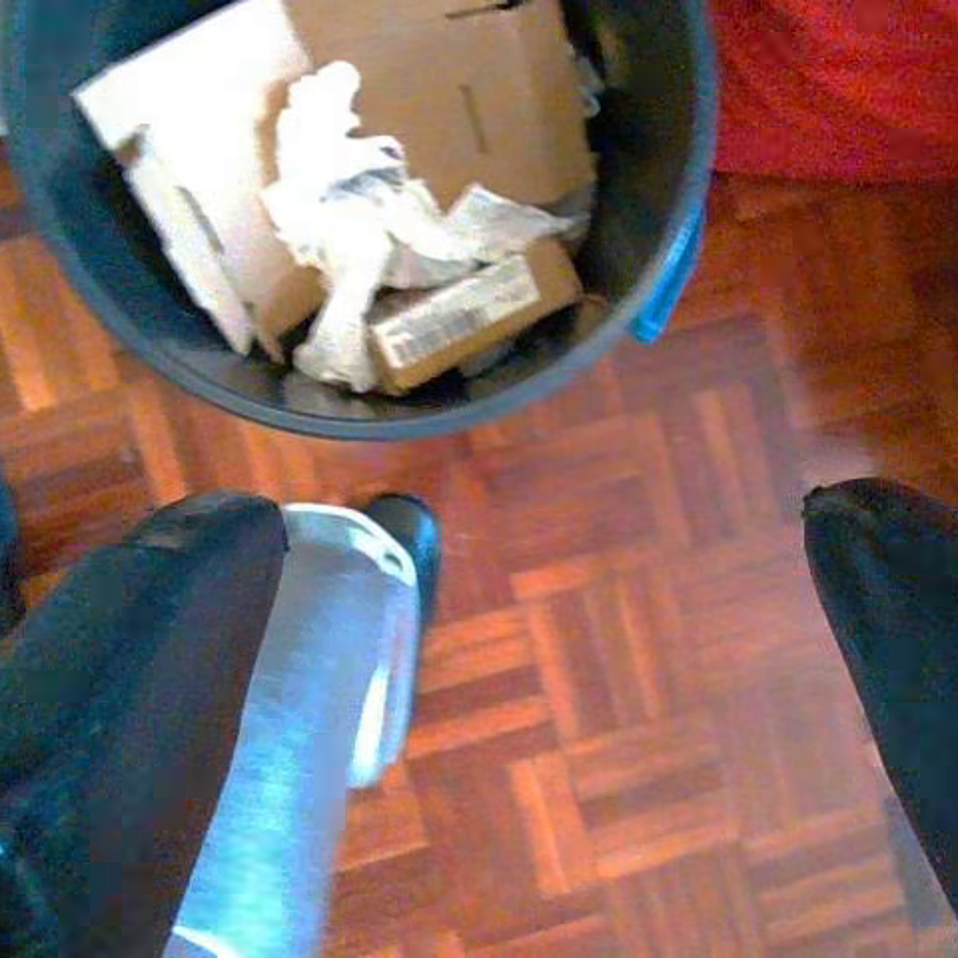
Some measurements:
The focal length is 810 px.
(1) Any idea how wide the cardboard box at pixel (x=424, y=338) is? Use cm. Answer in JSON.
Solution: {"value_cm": 4.0}
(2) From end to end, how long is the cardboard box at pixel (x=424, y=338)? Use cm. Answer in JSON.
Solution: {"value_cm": 12.7}
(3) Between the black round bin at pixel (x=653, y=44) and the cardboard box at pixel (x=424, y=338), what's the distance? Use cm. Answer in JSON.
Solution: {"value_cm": 18.9}
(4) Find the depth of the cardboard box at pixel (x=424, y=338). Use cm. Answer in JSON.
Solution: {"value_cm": 45.3}
